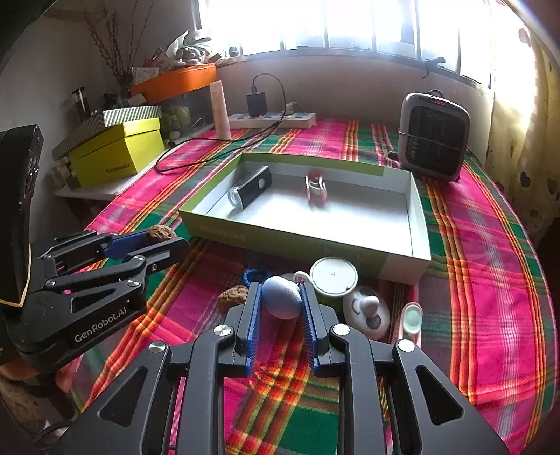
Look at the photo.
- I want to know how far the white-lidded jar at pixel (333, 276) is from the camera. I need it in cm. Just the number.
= 14.5
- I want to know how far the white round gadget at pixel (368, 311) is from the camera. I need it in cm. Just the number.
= 13.0
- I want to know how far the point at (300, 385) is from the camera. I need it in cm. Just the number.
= 11.9
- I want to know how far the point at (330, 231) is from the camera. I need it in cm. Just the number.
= 21.7
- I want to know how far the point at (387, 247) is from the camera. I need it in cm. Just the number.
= 19.3
